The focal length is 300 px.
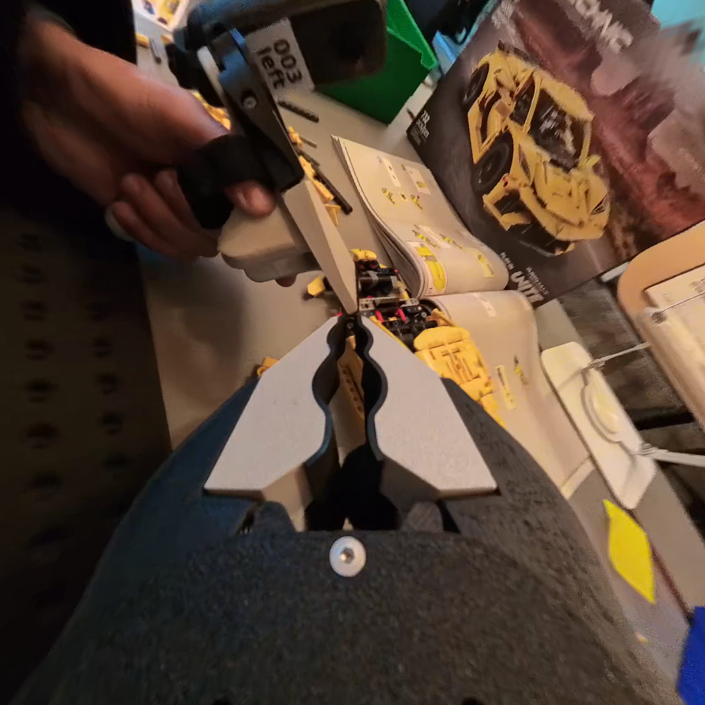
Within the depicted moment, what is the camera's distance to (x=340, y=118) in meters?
0.44

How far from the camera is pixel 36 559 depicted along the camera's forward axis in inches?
4.55

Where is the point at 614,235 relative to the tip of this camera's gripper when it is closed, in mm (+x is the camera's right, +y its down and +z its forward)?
(329, -131, 217)

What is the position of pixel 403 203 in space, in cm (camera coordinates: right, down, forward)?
(7.2, -21.1, 41.8)

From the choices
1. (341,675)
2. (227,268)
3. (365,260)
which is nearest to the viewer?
(341,675)

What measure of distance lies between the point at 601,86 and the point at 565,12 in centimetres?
10.1

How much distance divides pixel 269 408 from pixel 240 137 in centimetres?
12.5

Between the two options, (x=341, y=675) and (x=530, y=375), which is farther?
(x=530, y=375)

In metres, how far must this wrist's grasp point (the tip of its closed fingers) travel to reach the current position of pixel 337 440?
0.11

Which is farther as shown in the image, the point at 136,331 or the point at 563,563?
the point at 136,331

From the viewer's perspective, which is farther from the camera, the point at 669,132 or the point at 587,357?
the point at 587,357

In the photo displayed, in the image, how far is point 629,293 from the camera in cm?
34.3

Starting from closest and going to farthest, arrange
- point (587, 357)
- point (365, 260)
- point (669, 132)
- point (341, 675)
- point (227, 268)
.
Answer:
point (341, 675) < point (227, 268) < point (365, 260) < point (669, 132) < point (587, 357)

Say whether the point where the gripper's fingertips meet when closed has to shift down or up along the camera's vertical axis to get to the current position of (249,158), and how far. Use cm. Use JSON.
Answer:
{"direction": "up", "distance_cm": 7.3}

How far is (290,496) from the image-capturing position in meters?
0.07

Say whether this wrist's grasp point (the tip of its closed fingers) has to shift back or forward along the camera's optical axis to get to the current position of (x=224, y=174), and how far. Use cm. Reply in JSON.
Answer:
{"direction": "back", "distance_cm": 2.0}

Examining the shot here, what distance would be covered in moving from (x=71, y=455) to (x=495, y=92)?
60.1 cm

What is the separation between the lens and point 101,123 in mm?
146

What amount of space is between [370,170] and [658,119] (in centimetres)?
32.1

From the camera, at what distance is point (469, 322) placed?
32.2 cm

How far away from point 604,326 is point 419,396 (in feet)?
11.30

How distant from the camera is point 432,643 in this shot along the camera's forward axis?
41mm

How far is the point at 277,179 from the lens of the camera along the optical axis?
0.14 m

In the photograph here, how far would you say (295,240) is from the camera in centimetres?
14.5

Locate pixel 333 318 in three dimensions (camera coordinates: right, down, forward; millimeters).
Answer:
(-8, -15, 128)

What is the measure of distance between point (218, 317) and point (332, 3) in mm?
189

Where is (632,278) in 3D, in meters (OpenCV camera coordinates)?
(0.323, -0.086, 0.342)
